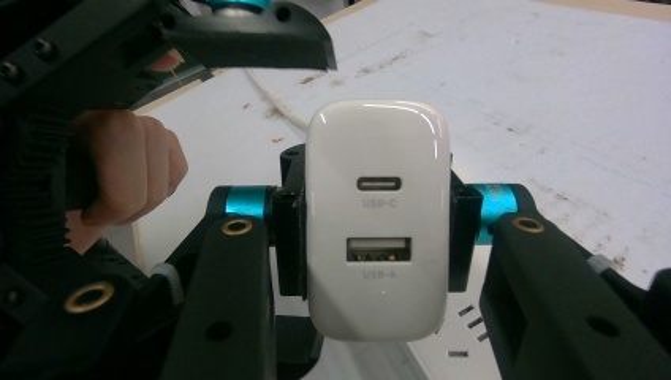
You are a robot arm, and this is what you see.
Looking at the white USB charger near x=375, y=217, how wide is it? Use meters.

0.034 m.

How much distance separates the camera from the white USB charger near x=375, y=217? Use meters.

0.083 m.

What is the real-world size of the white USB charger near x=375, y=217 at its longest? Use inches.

2.3 in.

